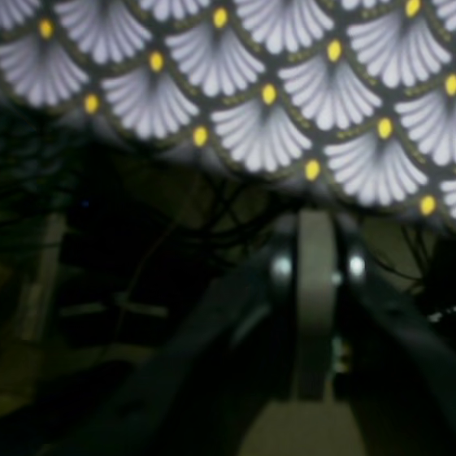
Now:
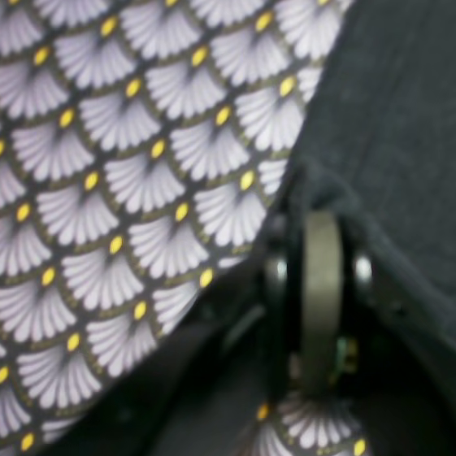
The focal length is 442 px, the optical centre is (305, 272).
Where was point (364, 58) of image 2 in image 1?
out of view
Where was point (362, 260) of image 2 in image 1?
on the gripper
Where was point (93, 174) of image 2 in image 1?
out of view
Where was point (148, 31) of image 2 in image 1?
out of view
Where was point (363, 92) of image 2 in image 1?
out of view
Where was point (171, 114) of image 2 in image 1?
out of view
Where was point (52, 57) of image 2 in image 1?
out of view
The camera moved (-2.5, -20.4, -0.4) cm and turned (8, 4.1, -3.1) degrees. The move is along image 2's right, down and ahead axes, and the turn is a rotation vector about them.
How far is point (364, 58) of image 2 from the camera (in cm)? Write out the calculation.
Match in image 1: out of view, so can't triangulate
Estimated depth: about 17.3 cm
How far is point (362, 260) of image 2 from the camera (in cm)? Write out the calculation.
Match in image 1: it moves with the camera, so can't triangulate
Estimated depth: about 9.7 cm
